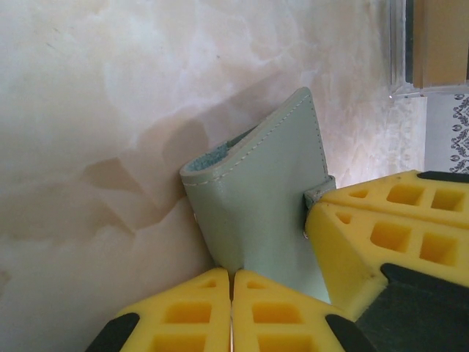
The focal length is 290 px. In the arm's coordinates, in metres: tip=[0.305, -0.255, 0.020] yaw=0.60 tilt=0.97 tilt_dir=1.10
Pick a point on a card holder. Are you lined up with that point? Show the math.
Card holder: pixel (264, 198)
Where the gripper would land if it went straight down: (213, 277)
Error right in the picture: about 0.006 m
Error up in the picture: about 0.028 m
Picture right, in the arm's axes = (cos(yaw), sin(yaw)) = (cos(0.60), sin(0.60)) = (0.825, 0.565)
Picture up, in the arm's axes = (-sin(yaw), cos(yaw)) = (-0.565, 0.825)
Move = error right * picture right + error up * picture up = 0.006 * (0.825, 0.565) + 0.028 * (-0.565, 0.825) = (-0.011, 0.026) m
Goal = tip + move = (0.305, -0.255) + (-0.011, 0.026) = (0.294, -0.229) m
Length of the move = sqrt((-0.011)^2 + 0.026^2) = 0.028 m
Lined up (within 0.02 m)? 0.028 >= 0.02, so no
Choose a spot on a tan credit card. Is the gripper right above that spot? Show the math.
Tan credit card: pixel (440, 40)
Where the gripper would land if it went straight down: (213, 277)
Error right in the picture: about 0.239 m
Error up in the picture: about 0.148 m
Picture right, in the arm's axes = (cos(yaw), sin(yaw)) = (cos(0.60), sin(0.60)) = (0.825, 0.565)
Picture up, in the arm's axes = (-sin(yaw), cos(yaw)) = (-0.565, 0.825)
Move = error right * picture right + error up * picture up = 0.239 * (0.825, 0.565) + 0.148 * (-0.565, 0.825) = (0.114, 0.257) m
Goal = tip + move = (0.305, -0.255) + (0.114, 0.257) = (0.419, 0.002) m
Length of the move = sqrt(0.114^2 + 0.257^2) = 0.281 m
Lined up (within 0.02 m)? 0.281 >= 0.02, so no
